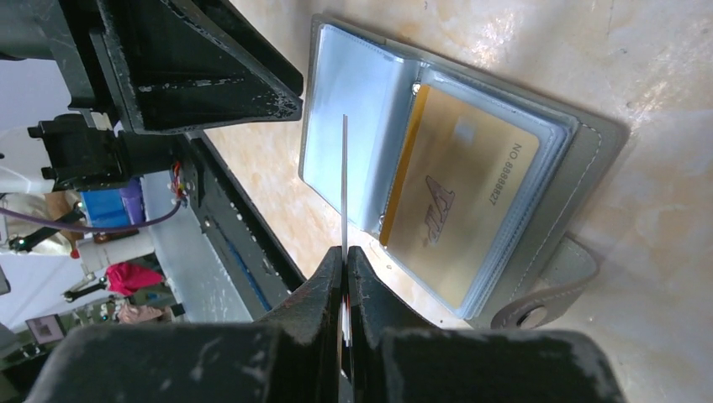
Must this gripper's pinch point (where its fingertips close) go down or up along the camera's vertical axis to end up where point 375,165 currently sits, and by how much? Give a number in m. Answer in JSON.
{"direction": "up", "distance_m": 0.039}

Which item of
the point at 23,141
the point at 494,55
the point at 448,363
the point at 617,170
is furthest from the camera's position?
the point at 23,141

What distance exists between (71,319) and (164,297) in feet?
2.709

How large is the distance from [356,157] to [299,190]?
0.096 m

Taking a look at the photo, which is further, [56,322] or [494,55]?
[56,322]

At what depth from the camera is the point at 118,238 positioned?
0.917 meters

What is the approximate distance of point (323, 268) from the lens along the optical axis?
0.117 m

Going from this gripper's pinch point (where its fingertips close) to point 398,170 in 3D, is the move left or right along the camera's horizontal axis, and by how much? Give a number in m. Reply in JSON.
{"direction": "right", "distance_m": 0.023}

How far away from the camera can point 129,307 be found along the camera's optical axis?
9.818 ft

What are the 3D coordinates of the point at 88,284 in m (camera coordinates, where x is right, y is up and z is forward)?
(-1.975, -0.591, 2.646)

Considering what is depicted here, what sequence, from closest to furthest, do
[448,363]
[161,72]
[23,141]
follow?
[448,363] < [161,72] < [23,141]

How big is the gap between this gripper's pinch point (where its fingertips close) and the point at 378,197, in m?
0.050

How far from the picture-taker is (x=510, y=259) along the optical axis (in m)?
0.137

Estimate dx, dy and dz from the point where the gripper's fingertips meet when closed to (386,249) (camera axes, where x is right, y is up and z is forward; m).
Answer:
(0.019, -0.004, 0.042)

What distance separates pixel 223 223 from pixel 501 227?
367 mm

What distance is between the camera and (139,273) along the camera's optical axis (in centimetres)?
261.3

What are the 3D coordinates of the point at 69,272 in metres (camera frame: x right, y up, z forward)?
(-2.490, -0.593, 3.110)

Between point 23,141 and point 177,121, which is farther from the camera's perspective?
point 23,141

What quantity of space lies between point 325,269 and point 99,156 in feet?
1.433

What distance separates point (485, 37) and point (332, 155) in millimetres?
100

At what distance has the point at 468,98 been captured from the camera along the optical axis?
0.432 feet

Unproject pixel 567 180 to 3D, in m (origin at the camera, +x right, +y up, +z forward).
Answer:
(0.069, 0.008, 0.118)

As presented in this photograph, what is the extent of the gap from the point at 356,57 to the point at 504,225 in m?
0.103

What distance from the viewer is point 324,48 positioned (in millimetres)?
189

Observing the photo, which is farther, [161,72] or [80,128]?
[80,128]

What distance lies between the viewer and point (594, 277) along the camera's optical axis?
0.395ft

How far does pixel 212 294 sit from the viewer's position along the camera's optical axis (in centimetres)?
56.1
